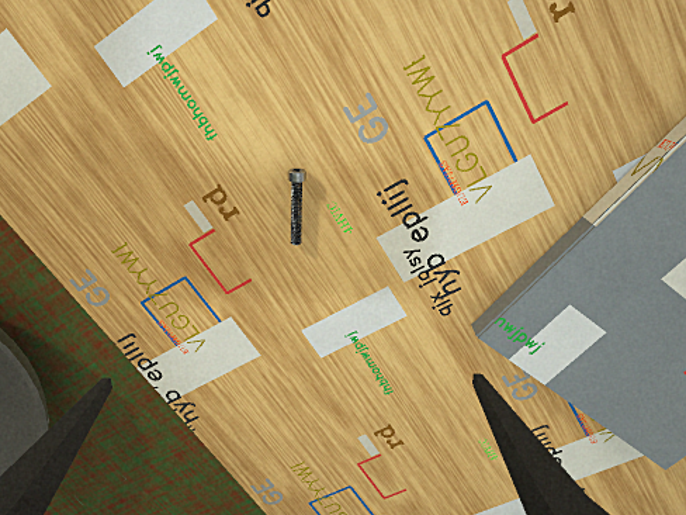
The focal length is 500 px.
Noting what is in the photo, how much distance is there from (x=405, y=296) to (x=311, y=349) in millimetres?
53

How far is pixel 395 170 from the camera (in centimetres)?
20.8

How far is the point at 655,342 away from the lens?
231mm

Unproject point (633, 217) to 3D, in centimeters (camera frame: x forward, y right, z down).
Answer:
(20.6, 11.5, -1.6)

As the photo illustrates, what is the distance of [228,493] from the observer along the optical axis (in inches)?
11.30

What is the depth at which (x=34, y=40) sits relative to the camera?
18.4cm

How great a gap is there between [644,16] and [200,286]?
0.208 meters

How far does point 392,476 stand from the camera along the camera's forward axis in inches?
10.99

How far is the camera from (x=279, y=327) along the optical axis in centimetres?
23.9

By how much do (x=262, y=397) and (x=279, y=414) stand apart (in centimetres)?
1.4

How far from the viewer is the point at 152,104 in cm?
19.5

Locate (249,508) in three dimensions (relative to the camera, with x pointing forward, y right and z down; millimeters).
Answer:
(292, -55, 146)

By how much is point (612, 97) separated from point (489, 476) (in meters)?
0.199

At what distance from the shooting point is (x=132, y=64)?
0.618 feet
